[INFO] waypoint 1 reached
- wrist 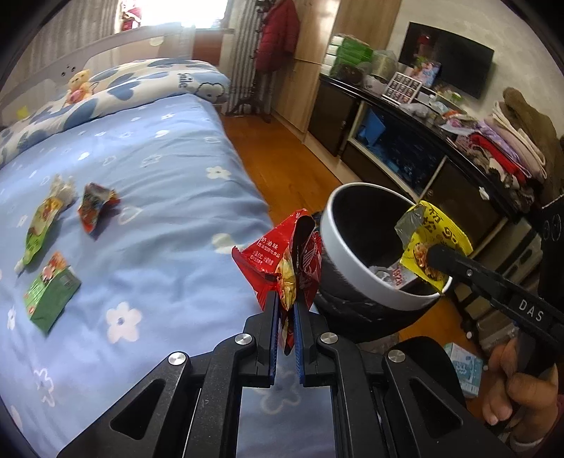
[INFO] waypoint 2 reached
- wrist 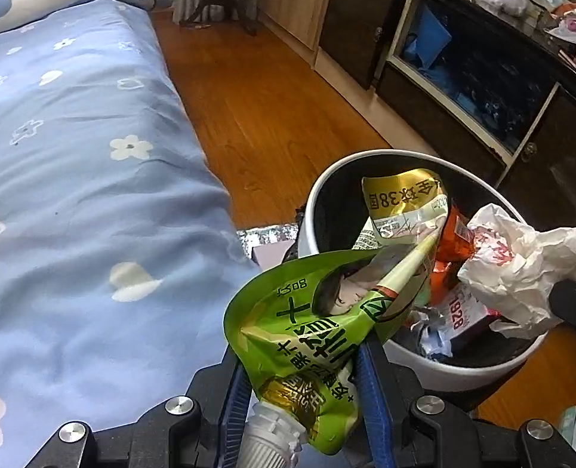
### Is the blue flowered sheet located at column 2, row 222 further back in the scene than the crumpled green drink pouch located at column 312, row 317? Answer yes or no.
Yes

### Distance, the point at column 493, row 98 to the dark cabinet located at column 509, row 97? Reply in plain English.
It's about 5.9 centimetres.

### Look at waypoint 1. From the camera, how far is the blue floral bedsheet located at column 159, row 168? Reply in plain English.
Its depth is about 30.0 centimetres.

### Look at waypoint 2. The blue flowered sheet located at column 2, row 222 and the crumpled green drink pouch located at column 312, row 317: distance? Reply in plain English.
Somewhere around 26.2 centimetres.

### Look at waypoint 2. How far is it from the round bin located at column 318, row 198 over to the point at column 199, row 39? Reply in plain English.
Estimated: 190.0 centimetres.

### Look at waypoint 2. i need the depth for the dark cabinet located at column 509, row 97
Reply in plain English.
Looks like 82.9 centimetres.

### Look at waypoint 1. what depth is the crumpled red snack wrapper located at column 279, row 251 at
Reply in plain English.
That's 11.9 centimetres.

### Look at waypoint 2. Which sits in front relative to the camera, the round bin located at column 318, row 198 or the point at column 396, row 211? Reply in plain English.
The point at column 396, row 211 sits closer.

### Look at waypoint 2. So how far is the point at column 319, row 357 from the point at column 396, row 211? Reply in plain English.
It's about 6.5 centimetres.

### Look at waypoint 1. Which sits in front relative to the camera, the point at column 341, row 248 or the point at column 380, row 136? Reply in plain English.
I'd say the point at column 341, row 248.

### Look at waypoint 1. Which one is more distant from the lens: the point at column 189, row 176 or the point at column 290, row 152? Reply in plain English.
Looks like the point at column 290, row 152.

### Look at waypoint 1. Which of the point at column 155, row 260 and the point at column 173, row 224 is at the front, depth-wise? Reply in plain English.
Looks like the point at column 155, row 260.

